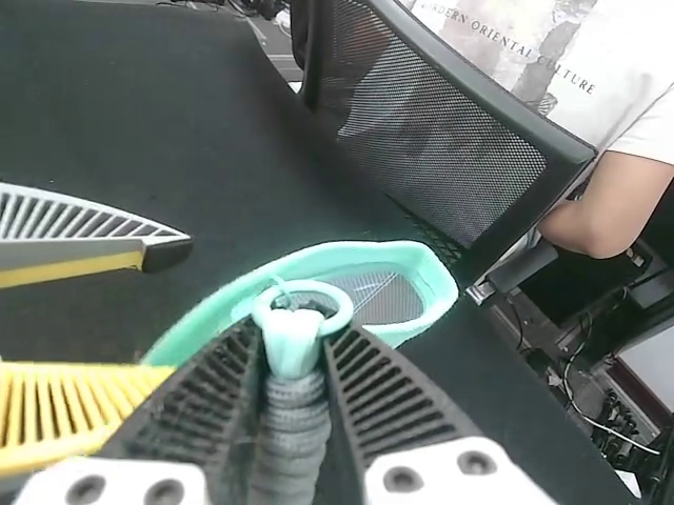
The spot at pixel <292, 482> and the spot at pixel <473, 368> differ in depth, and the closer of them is the spot at pixel <292, 482>.
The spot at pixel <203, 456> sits 0.081 m from the camera.
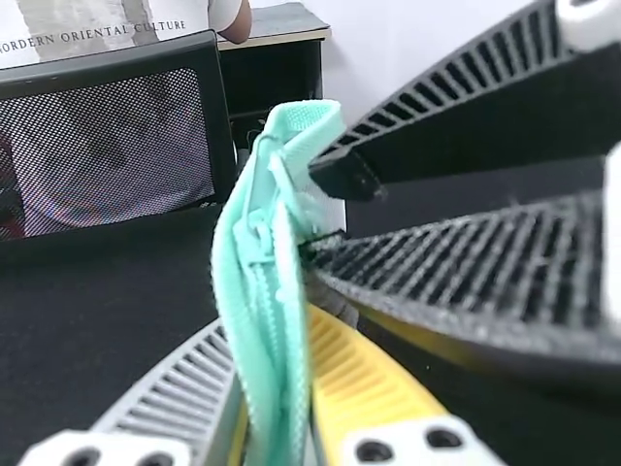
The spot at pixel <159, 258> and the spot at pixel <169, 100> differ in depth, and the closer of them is the spot at pixel <159, 258>.
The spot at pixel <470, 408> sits 0.274 m from the camera.
